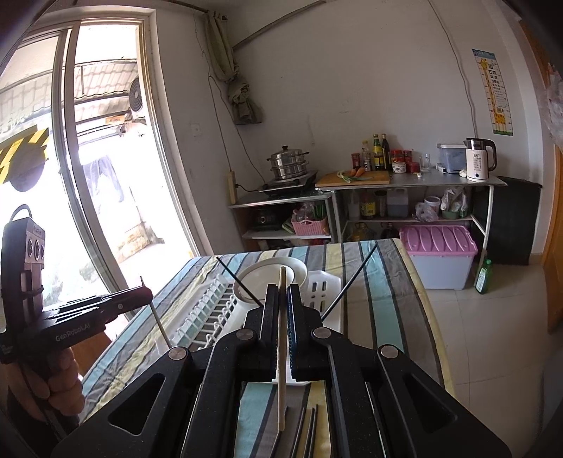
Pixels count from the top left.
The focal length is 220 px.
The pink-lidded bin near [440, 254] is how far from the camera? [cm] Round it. It's 99 cm away.
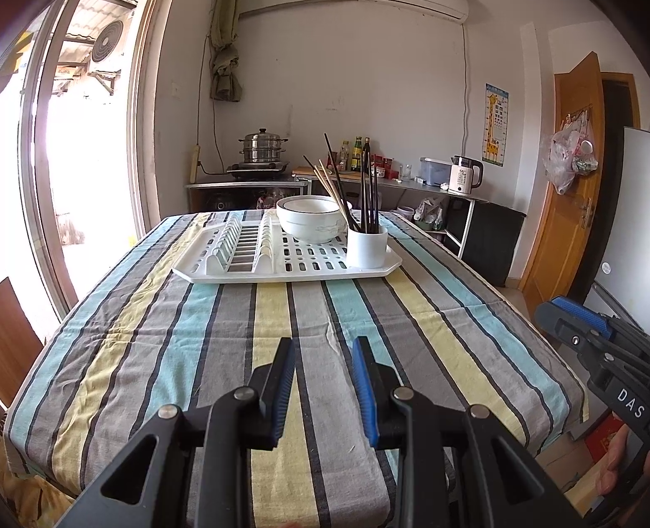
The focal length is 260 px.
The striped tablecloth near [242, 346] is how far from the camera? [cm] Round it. It's 26 cm away.
